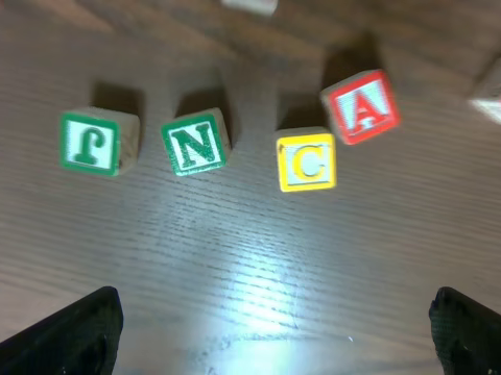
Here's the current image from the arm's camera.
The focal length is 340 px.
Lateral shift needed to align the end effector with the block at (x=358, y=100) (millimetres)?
44 to the right
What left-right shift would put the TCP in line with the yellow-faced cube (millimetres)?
17 to the right
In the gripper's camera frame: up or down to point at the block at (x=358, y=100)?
up
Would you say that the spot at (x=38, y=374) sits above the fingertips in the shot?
no
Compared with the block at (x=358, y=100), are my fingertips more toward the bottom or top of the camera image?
bottom
